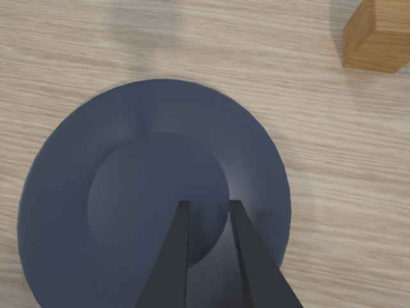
<question>How far apart, point to point, are the surface at column 59, row 82 and the surface at column 56, row 33? I need it in cm.</question>
<answer>around 5.9 cm</answer>
<question>What depth would a depth sensor at the camera report for the plate near column 135, row 190? I need it in cm.</question>
<answer>around 18.2 cm</answer>
<question>the block near column 378, row 36 or the surface at column 56, row 33 nearer to camera</question>
<answer>the block near column 378, row 36</answer>
<question>depth of the surface at column 59, row 82
I need it in cm.</question>
<answer>around 21.7 cm</answer>
<question>camera to the surface at column 274, row 112 distance pls
I need it in cm.</question>
<answer>around 20.4 cm</answer>
<question>Quick one: depth of the surface at column 36, row 193? I need it in cm.</question>
<answer>around 17.0 cm</answer>
<question>Along the viewing direction, how far away is the surface at column 86, row 182? I need it in cm.</question>
<answer>around 18.3 cm</answer>
<question>Based on this photo, what's the distance between the block near column 378, row 36 and the plate near column 135, row 190? I need it in cm.</question>
<answer>around 22.4 cm</answer>
